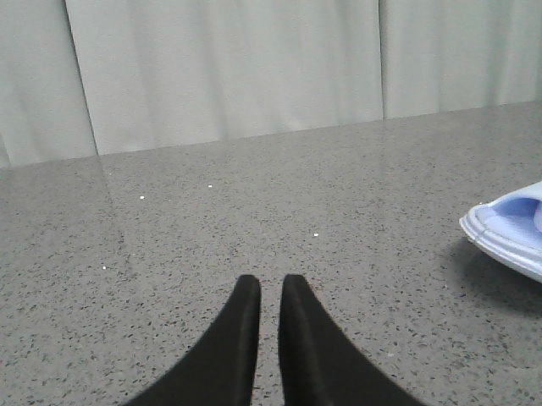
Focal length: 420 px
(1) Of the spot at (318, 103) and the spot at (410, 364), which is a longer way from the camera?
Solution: spot at (318, 103)
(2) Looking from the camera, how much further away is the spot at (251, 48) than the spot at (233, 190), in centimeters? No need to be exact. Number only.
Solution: 18
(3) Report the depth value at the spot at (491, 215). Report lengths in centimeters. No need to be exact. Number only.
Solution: 27
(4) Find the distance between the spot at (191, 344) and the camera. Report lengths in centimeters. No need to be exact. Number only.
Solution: 24
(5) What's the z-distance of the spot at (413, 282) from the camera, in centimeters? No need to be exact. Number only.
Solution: 27
